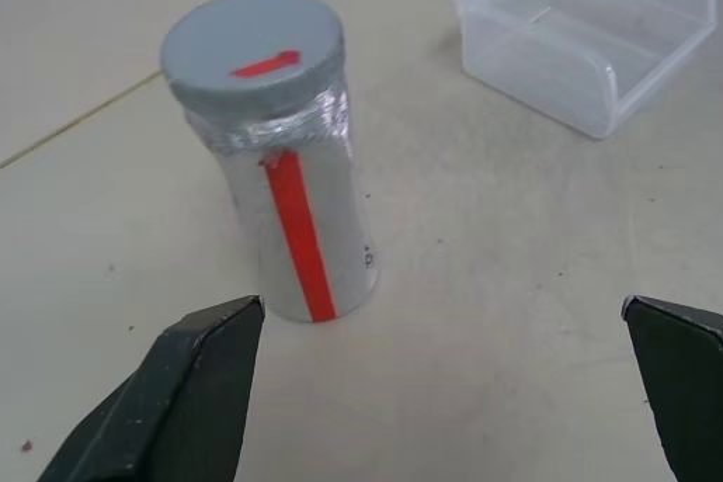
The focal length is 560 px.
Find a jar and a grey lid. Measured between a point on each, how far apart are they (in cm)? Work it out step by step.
Jar: at (254, 59), depth ≈ 14.1 cm
Grey lid: at (239, 31), depth ≈ 14.9 cm
Gap in the image plane ≈ 1.2 cm
Depth gap = 14.9 - 14.1 = 0.8 cm
Total distance = √(gap in the image plane² + depth gap²) = √(1.2² + 0.8²) = 1.4 cm
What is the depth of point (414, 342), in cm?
20.5
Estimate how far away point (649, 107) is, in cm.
27.2
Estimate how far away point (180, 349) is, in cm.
7.3
